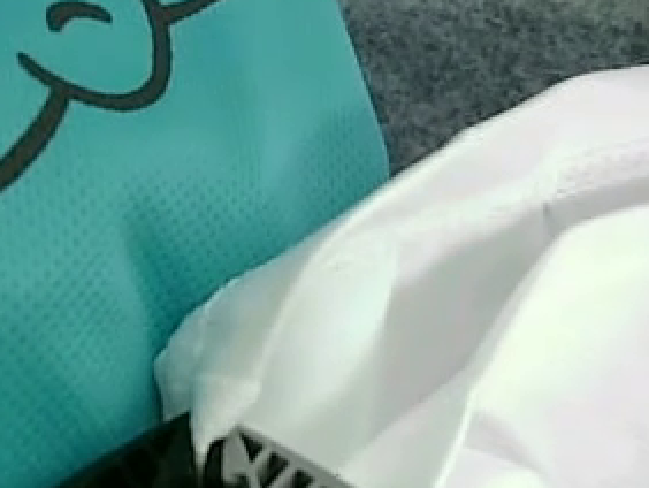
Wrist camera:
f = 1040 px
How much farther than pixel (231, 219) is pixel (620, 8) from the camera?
Just about 2.2 in.
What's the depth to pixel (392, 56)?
I'd estimate 6.9 in.
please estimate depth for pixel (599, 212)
About 6.1 in.
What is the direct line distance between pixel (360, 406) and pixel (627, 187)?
I'd say 2.1 in.
